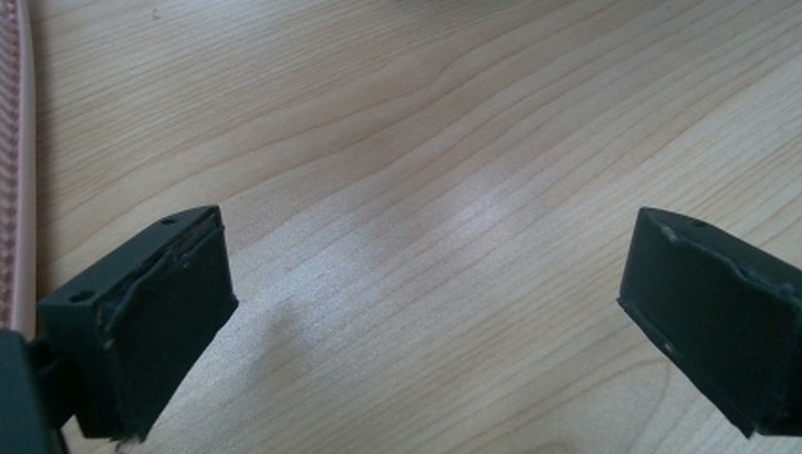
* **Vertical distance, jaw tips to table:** 2.0 cm
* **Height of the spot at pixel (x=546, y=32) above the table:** 0.0 cm
